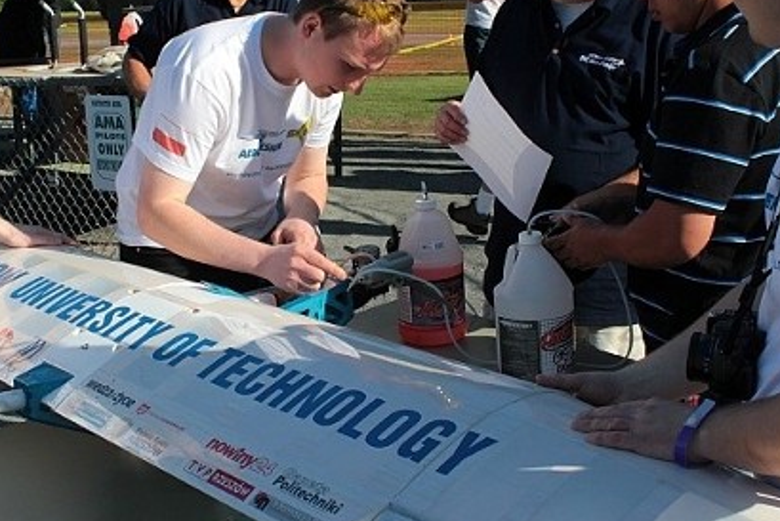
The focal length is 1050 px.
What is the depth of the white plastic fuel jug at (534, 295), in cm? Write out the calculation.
Endpoints: (530, 228), (535, 379)
Actual span ≈ 32.6 cm
Apparent span = √((535 − 530)² + (379 − 228)²) = 151 px
Depth = focal length × actual span ÷ apparent span = 1050 × 32.6 ÷ 151 = 226.7 cm
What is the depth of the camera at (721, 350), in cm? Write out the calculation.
Endpoints: (727, 308), (727, 402)
Actual span ≈ 14.0 cm
Apparent span = 402 − 308 = 94 px
Depth = focal length × actual span ÷ apparent span = 1050 × 14.0 ÷ 94 = 156.4 cm
